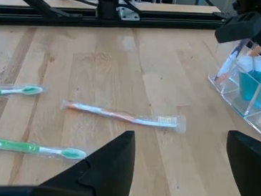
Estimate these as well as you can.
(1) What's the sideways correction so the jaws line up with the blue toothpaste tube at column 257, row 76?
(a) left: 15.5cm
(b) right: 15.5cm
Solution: (b) right: 15.5cm
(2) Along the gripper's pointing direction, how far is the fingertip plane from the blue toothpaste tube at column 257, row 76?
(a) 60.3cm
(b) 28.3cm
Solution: (b) 28.3cm
